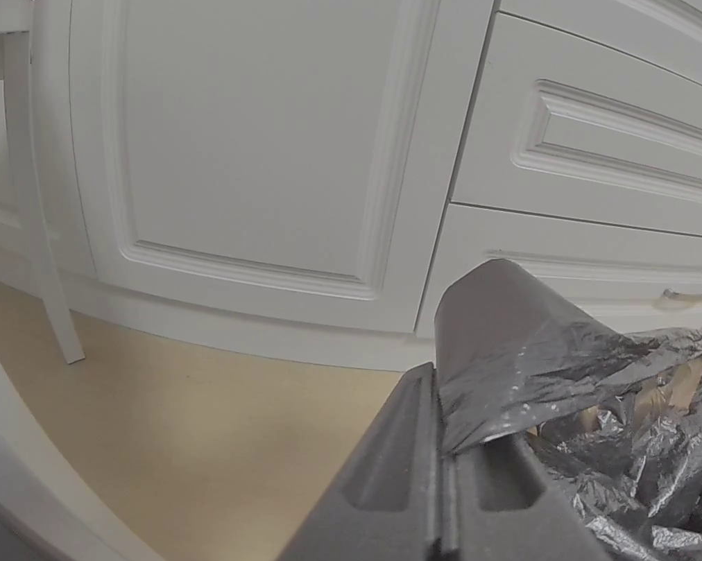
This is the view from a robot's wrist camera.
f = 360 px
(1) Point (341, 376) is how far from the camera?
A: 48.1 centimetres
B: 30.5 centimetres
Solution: A
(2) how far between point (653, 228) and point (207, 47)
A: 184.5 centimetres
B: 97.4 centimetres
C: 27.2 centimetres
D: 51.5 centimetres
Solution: D
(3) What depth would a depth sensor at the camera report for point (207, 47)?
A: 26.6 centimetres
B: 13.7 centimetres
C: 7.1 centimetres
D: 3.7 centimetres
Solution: A
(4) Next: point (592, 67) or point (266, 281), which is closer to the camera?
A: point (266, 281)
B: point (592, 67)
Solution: B
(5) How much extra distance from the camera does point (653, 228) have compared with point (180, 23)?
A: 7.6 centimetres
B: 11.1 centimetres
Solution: A
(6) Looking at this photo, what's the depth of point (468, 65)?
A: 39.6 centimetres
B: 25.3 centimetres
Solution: B
